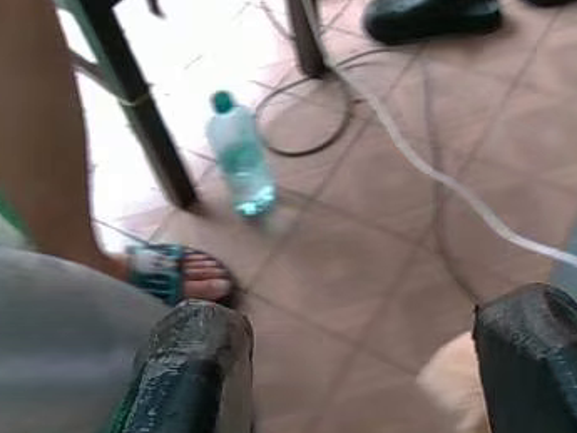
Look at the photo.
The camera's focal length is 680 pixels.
In this photo, of the plastic bottle at (241, 156) and point (405, 25), the one closer to the camera is the plastic bottle at (241, 156).
The actual distance between point (352, 208) and point (405, 25) is close to 0.370 m.
In the comparison between point (318, 111) and point (387, 229), the closer to the camera is point (387, 229).
